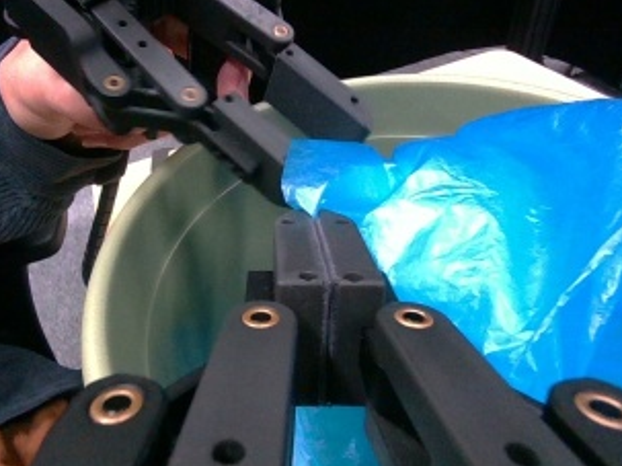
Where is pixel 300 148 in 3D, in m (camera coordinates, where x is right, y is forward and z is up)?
(-0.004, 0.141, 0.027)

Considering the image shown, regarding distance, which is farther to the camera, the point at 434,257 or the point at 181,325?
the point at 181,325

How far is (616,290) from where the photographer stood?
0.097m

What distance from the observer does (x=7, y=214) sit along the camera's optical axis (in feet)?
0.801

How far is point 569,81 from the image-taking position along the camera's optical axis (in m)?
0.584

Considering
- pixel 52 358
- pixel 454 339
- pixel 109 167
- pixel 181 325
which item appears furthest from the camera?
pixel 52 358

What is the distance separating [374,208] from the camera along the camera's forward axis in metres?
0.112

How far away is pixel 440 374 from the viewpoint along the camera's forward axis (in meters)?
0.060

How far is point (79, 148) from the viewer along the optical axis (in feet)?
0.731

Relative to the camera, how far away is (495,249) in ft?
0.330

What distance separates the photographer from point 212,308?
213 millimetres

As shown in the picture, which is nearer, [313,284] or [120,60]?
[313,284]

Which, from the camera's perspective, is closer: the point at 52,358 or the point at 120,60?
the point at 120,60

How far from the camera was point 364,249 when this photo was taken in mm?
89

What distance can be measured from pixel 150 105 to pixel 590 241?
0.400ft

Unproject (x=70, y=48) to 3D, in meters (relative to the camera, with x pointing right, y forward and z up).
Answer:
(-0.074, 0.129, 0.057)

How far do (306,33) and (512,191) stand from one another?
1.227 m

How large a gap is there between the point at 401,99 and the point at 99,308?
6.63 inches

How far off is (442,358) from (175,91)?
11.0 cm

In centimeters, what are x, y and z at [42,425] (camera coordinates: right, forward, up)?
(-23.8, 37.3, -17.1)

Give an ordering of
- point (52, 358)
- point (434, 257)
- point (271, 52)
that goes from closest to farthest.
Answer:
point (434, 257)
point (271, 52)
point (52, 358)

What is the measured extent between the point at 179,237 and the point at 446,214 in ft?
0.404

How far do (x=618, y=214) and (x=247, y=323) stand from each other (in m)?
0.086
